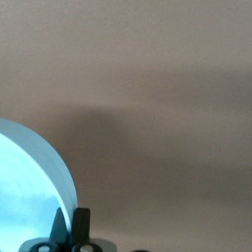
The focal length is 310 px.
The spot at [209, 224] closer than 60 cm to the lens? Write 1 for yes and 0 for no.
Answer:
1
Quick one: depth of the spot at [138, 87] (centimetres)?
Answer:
25.6 cm
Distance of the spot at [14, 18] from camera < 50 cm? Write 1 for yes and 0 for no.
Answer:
1
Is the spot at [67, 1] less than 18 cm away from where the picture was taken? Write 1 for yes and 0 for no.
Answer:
0
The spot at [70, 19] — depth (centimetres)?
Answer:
24.0 cm
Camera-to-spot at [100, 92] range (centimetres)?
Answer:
25.7 cm
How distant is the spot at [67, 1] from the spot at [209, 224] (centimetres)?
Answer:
22.9 cm
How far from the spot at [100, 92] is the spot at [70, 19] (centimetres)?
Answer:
6.4 cm
